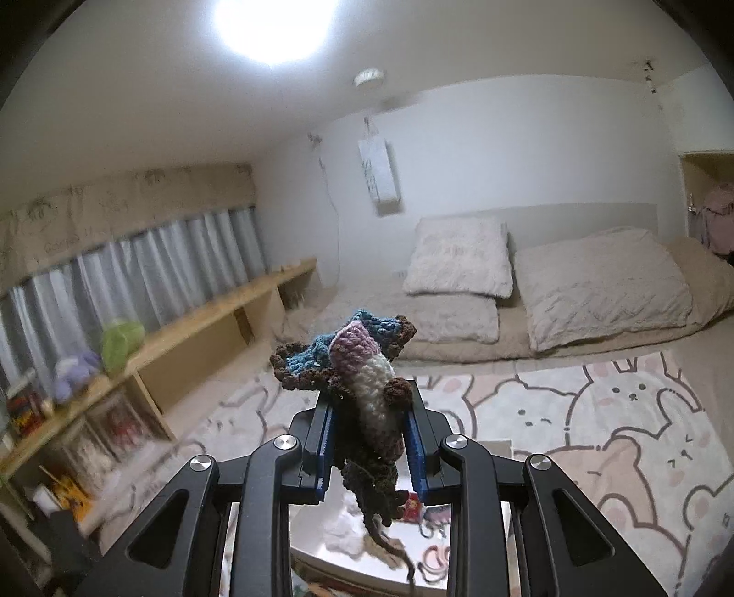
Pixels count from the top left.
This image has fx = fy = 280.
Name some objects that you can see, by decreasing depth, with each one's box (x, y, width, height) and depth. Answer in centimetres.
- beige fluffy pillow: [403, 216, 110, 82]; 95.7 cm
- white smoke detector: [354, 68, 31, 21]; 69.0 cm
- wooden shelf: [0, 259, 316, 219]; 65.1 cm

